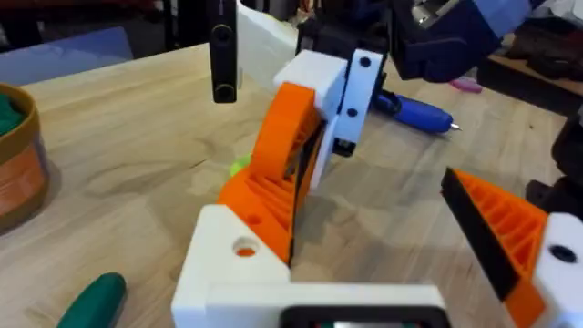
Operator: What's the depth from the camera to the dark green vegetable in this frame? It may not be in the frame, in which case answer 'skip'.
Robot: approximately 24.3 centimeters
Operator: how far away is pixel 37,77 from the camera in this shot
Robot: approximately 128.8 centimeters
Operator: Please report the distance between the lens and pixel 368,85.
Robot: approximately 22.1 centimeters
